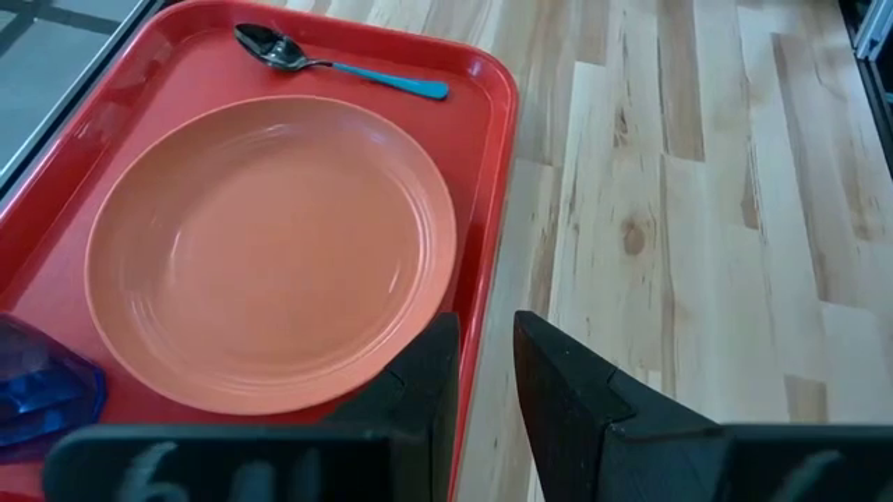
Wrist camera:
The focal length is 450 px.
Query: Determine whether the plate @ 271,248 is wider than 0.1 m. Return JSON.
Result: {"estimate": true}
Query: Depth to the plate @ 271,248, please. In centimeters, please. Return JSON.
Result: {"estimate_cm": 34.1}
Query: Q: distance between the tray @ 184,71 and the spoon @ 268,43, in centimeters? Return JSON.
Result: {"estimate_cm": 8.4}
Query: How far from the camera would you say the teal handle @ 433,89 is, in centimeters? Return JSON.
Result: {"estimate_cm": 42.6}
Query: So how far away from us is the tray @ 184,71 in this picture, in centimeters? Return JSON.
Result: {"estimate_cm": 41.8}
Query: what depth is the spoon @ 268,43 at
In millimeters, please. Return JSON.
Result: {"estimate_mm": 413}
